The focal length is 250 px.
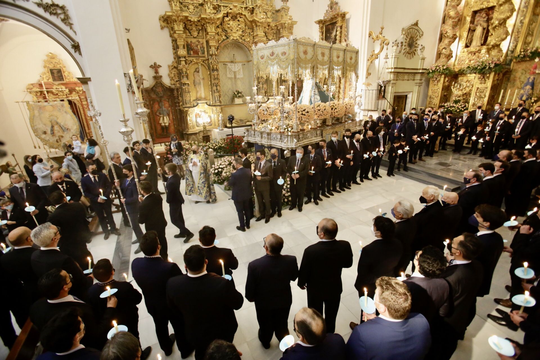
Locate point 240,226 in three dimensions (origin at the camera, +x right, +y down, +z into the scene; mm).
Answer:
(-652, 1049, 5672)

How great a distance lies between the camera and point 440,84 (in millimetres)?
14031

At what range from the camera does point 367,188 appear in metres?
7.75

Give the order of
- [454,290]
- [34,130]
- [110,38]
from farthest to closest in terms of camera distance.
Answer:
[34,130], [110,38], [454,290]

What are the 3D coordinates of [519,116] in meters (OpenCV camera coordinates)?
(8.77, -2.22, 8.90)

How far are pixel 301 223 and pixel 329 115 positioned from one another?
16.0 ft

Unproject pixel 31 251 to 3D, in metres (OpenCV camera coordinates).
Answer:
(-2.74, 0.82, 2.91)

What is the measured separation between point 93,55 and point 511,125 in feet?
45.5

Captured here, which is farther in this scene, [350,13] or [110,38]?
[350,13]

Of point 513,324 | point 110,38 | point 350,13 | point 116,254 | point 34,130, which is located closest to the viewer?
point 513,324

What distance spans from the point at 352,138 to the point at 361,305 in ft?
21.7

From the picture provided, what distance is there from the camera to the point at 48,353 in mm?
1604

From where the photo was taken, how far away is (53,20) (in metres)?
7.52

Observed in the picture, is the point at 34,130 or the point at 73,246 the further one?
the point at 34,130

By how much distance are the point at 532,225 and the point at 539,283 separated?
101 cm

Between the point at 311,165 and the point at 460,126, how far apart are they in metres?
7.93

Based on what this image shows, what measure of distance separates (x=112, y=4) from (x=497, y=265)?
12.2m

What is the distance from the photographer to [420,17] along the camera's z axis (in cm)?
1337

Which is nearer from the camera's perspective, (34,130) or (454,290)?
(454,290)

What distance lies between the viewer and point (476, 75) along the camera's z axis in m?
12.7

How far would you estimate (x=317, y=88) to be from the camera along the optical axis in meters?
9.84

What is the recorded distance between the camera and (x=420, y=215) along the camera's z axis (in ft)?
11.8

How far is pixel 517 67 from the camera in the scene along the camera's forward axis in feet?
38.1
